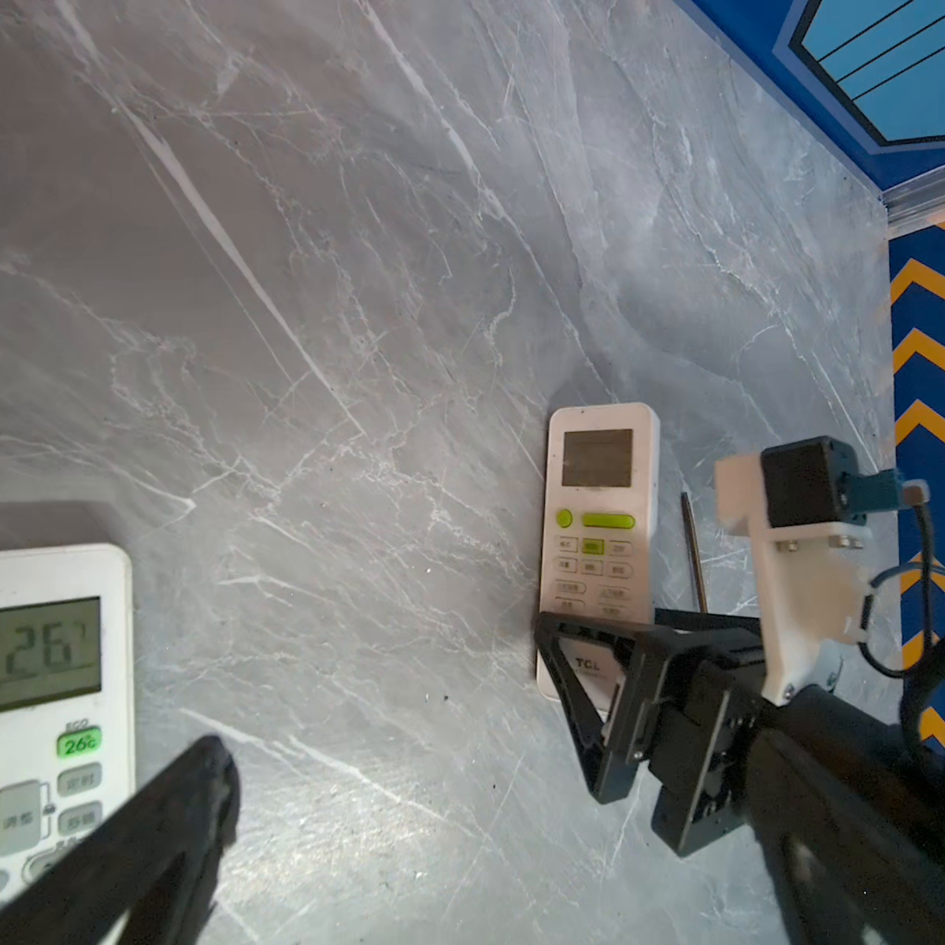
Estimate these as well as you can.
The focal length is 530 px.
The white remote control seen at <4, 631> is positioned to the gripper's left.
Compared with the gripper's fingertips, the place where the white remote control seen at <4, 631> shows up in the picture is higher.
